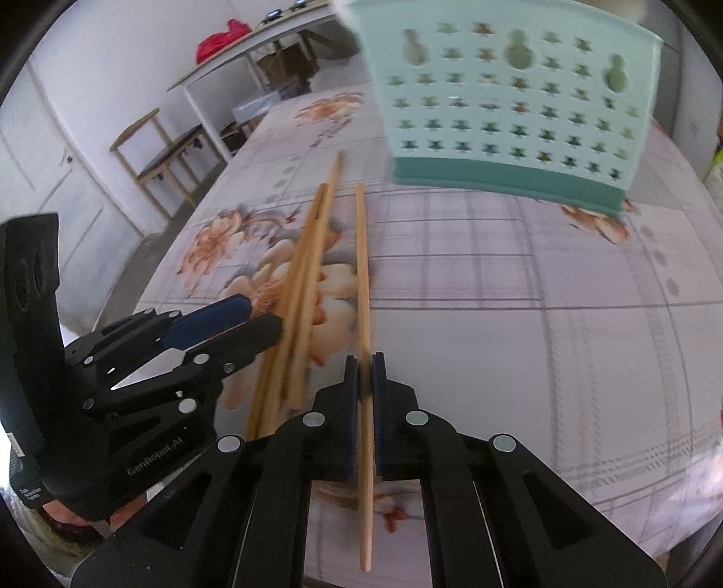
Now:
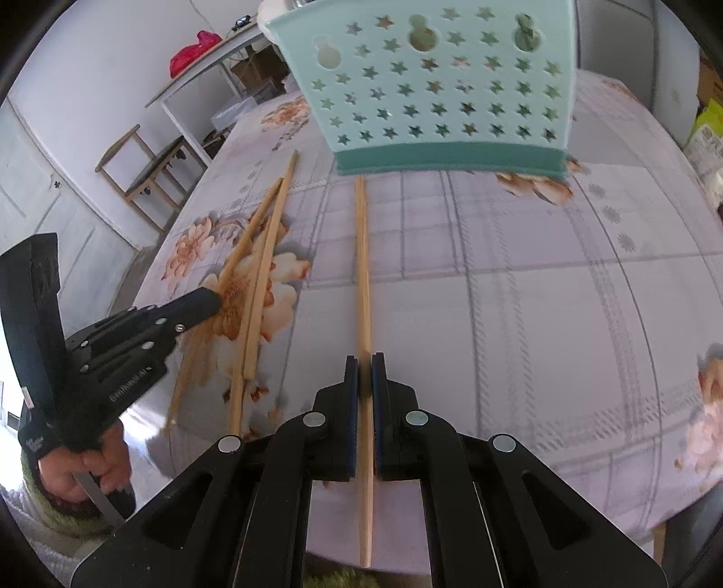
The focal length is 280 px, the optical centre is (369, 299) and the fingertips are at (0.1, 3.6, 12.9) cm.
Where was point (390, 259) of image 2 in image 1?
[462, 284]
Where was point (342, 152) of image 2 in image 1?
[406, 159]
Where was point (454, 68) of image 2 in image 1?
[543, 93]
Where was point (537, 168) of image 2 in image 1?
[598, 204]
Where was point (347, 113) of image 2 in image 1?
[421, 117]
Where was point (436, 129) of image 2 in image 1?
[511, 151]
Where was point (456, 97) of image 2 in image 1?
[538, 122]
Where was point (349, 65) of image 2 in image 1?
[436, 66]
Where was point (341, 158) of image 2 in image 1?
[403, 166]
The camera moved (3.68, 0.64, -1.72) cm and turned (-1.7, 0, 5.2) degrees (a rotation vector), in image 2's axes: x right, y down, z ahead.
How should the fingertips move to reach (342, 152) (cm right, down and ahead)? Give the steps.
In image 1: (406, 159)
Lens distortion: too large to triangulate
Estimated depth ≈ 19.4 cm
Right of the camera ≈ -2.1 cm
Down from the camera ≈ -11.3 cm
From the fingertips = (right, down, depth) − fingertips = (-2.1, -11.3, 19.4) − (0.1, 3.6, 12.9) = (-2.2, -14.9, 6.5) cm
If I closed now, would that point be between the fingertips? no
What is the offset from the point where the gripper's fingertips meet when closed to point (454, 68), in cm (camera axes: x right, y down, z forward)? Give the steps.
In image 1: (543, 93)
Lens distortion: too large to triangulate
Estimated depth ≈ 11.3 cm
Right of the camera ≈ 4.8 cm
Down from the camera ≈ -13.1 cm
From the fingertips = (right, down, depth) − fingertips = (4.8, -13.1, 11.3) − (0.1, 3.6, 12.9) = (4.7, -16.7, -1.6) cm
If I closed now, would that point be between the fingertips? no
